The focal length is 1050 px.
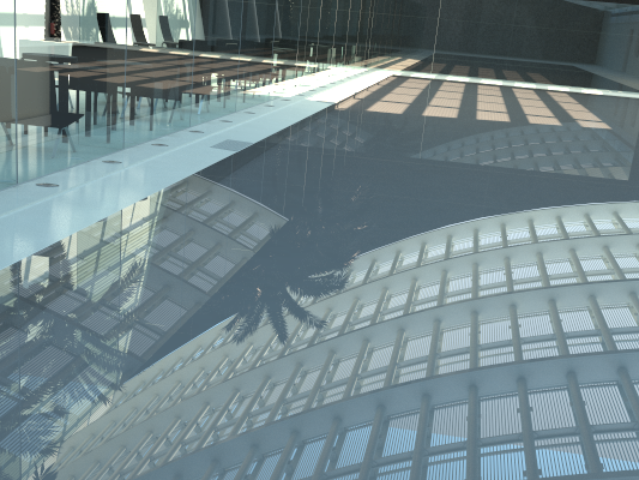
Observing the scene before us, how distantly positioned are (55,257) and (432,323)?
2.43 metres

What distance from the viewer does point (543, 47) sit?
36.8 m

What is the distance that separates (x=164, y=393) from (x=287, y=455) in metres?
0.78

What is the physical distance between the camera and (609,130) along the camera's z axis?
21034mm

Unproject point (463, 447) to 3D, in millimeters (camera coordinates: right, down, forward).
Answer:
(576, 815, 4127)

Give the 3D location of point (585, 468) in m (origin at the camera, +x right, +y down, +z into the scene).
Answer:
(1.04, 0.88, 4.03)

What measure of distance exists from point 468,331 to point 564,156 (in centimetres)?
1014

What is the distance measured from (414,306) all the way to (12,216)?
10.3ft

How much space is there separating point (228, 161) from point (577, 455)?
8.10m

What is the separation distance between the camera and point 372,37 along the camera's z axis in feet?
123

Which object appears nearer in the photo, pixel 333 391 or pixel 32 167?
pixel 333 391

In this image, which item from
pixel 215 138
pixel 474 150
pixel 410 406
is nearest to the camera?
pixel 410 406

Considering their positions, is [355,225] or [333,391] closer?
[333,391]

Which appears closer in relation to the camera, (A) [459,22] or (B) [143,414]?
(B) [143,414]

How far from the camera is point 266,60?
19.3m

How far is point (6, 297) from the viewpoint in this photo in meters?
5.64

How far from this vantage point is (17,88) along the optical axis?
28.6 ft

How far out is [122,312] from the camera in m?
5.56

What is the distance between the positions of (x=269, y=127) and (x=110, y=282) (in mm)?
9673

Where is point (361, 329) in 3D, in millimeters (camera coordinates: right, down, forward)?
(227, 479, 5682)

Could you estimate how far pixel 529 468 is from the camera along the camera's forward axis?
3974 mm

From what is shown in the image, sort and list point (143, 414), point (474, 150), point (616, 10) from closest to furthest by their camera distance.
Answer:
point (143, 414)
point (474, 150)
point (616, 10)

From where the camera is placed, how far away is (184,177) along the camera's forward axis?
10.4 meters
